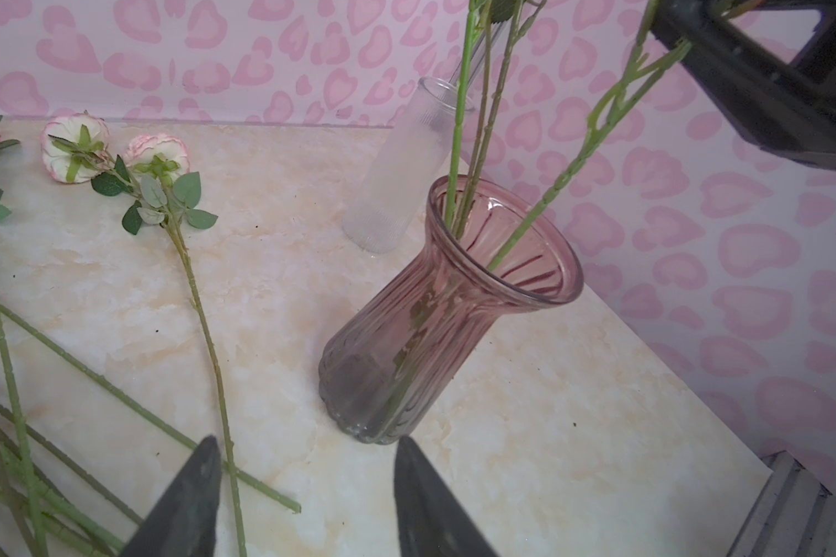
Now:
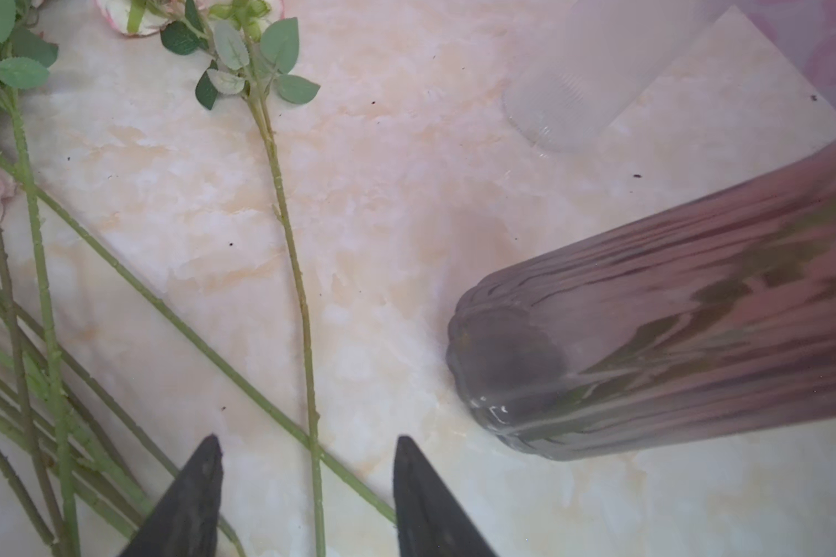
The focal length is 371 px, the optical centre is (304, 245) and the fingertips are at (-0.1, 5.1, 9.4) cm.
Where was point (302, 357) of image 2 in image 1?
[217, 406]
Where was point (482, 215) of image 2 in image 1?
[335, 296]
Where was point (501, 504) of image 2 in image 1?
[364, 487]
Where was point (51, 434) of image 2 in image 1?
[19, 486]
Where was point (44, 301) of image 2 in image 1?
[9, 381]
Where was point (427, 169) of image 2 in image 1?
[297, 268]
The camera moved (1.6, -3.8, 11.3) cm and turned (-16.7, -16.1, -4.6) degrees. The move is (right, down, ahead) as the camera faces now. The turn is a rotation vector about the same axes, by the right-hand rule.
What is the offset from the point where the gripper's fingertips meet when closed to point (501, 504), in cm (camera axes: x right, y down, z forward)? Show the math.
Match in image 1: (364, 487)
Lens distortion: small
With the camera's turn undone = (364, 487) rotated by (16.7, 16.1, 4.6) degrees = (448, 373)
Shift in y = 373 − 504 = -131 px
Pixels from centre = 373 − 245 = 128 px
Depth = (focal length × move down − pixels from centre × move ahead) ÷ shift = (371 × (-3.8) − 128 × 11.3) ÷ (-131) = (-1409.8 − 1446.4) ÷ (-131) = -2856.2 ÷ (-131) = 21.8 cm
Right of the camera ≈ 11.6 cm
Down from the camera ≈ 14.2 cm
From the fingertips = (right, down, depth) − fingertips = (11.6, 14.2, 21.8) − (-0.1, 5.1, 9.4) = (11.7, 9.1, 12.4) cm
Between the fingers? no
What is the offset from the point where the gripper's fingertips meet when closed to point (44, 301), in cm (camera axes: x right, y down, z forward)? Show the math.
Match in image 1: (9, 381)
Lens distortion: small
With the camera's turn undone = (9, 381) rotated by (16.7, 16.1, 4.6) degrees = (157, 240)
Shift in x = 157 − 44 = 113 px
Pixels from centre = 157 − 304 = -147 px
Depth = (focal length × move right − pixels from centre × move ahead) ÷ shift = (371 × 1.6 − (-147) × 11.3) ÷ 113 = (593.6 − (-1661.1)) ÷ 113 = 2254.7 ÷ 113 = 20.0 cm
Right of the camera ≈ -14.0 cm
Down from the camera ≈ 2.8 cm
From the fingertips = (right, down, depth) − fingertips = (-14.0, 2.8, 20.0) − (-0.1, 5.1, 9.4) = (-13.9, -2.3, 10.6) cm
Between the fingers? no
